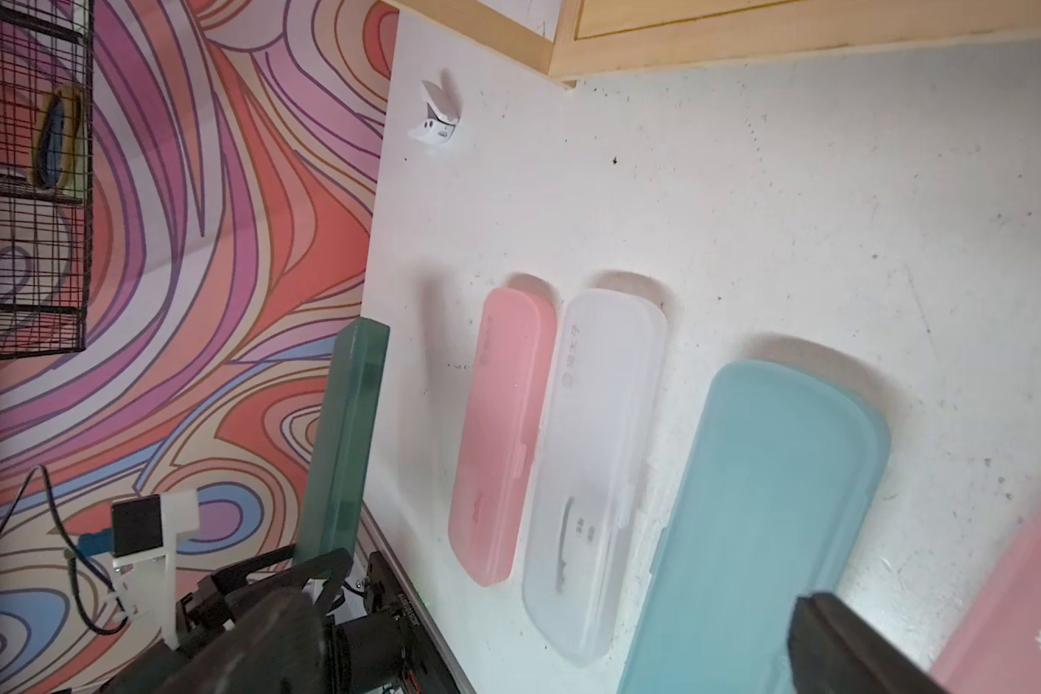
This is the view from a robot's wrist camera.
[request] Compare the depth of the pink pencil case at 513,336 and the translucent case at 611,324. Which is farther?
[reply] the pink pencil case
